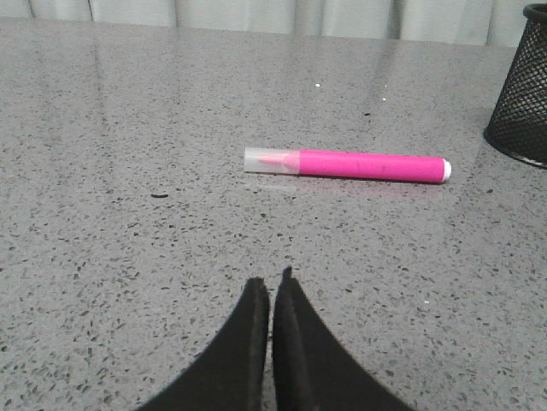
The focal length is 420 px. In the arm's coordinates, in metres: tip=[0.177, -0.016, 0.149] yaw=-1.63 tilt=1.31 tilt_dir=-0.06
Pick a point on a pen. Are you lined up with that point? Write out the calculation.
Pen: at (346, 163)
Going straight down, the gripper lands at: (268, 402)
Error right in the picture: about 0.047 m
Error up in the picture: about 0.147 m
Picture right, in the arm's axes = (cos(yaw), sin(yaw)) = (cos(-1.63), sin(-1.63)) = (-0.059, -0.998)
Picture up, in the arm's axes = (-sin(yaw), cos(yaw)) = (0.998, -0.059)
Move = error right * picture right + error up * picture up = 0.047 * (-0.059, -0.998) + 0.147 * (0.998, -0.059) = (0.144, -0.056) m
Target = tip + move = (0.177, -0.016) + (0.144, -0.056) = (0.321, -0.072) m
Distance to move = sqrt(0.144^2 + (-0.056)^2) = 0.155 m
Lined up (within 0.02 m)? 0.155 >= 0.02, so no
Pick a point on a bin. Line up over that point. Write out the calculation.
Bin: at (520, 94)
Going straight down, the gripper lands at: (268, 402)
Error right in the picture: about 0.172 m
Error up in the picture: about 0.198 m
Picture right, in the arm's axes = (cos(yaw), sin(yaw)) = (cos(-1.63), sin(-1.63)) = (-0.059, -0.998)
Picture up, in the arm's axes = (-sin(yaw), cos(yaw)) = (0.998, -0.059)
Move = error right * picture right + error up * picture up = 0.172 * (-0.059, -0.998) + 0.198 * (0.998, -0.059) = (0.187, -0.183) m
Target = tip + move = (0.177, -0.016) + (0.187, -0.183) = (0.364, -0.199) m
Distance to move = sqrt(0.187^2 + (-0.183)^2) = 0.262 m
Lined up to begin with (within 0.02 m)? 0.262 >= 0.02, so no
